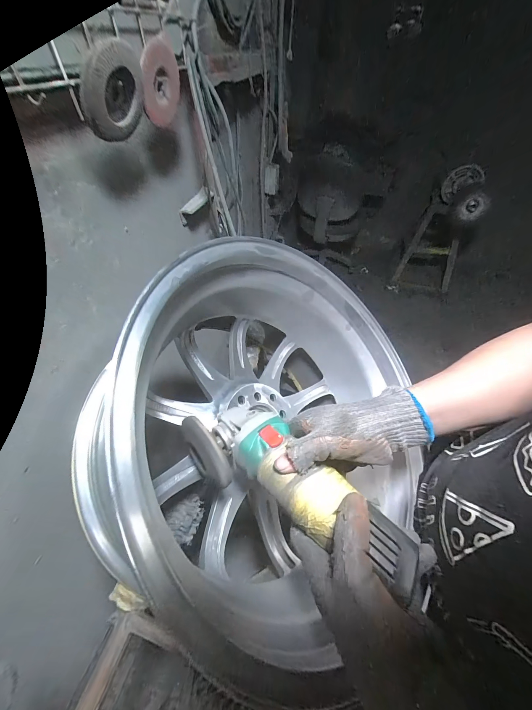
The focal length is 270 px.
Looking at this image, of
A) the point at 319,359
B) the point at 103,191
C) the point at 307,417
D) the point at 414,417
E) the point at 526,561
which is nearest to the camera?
the point at 526,561

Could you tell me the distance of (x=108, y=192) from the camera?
1.435ft

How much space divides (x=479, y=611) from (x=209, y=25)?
1166mm

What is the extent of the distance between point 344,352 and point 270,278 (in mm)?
219

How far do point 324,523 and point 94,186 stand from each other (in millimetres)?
540

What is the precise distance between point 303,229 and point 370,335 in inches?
54.07

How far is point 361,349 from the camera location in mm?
523

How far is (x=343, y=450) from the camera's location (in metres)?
0.266

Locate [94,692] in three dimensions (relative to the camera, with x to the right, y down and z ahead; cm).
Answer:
(-19.6, 38.6, 30.5)

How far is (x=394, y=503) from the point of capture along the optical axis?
426mm

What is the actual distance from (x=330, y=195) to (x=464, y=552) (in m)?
1.769

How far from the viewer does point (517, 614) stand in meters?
0.200

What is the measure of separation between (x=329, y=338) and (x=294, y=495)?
1.081ft

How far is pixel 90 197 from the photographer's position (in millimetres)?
401

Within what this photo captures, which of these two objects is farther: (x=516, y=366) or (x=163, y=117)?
(x=163, y=117)

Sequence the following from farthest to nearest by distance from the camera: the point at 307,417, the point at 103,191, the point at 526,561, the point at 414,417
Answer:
the point at 103,191
the point at 307,417
the point at 414,417
the point at 526,561

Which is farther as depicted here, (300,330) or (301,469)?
(300,330)

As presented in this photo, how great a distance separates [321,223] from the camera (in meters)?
1.696

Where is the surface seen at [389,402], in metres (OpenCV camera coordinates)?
(0.131, 0.050, 0.283)

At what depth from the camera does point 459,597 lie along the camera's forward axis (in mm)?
250

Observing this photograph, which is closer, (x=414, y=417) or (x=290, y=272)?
(x=414, y=417)

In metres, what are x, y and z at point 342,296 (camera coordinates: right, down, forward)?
(0.138, -0.105, 0.481)

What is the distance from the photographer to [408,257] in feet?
5.664
